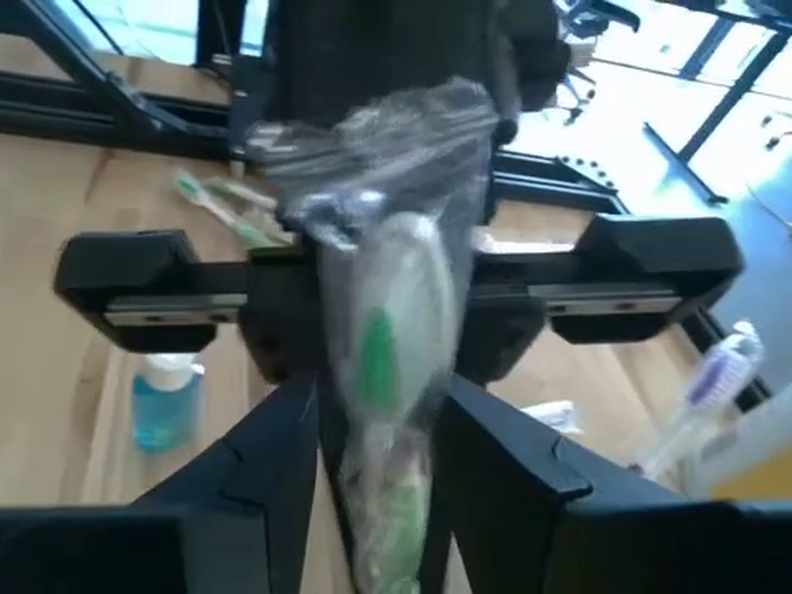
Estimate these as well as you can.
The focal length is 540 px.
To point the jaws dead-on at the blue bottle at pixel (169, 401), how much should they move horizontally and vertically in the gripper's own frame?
8.8 cm to the left / 8.3 cm down
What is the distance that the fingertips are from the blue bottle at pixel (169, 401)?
17.5 cm
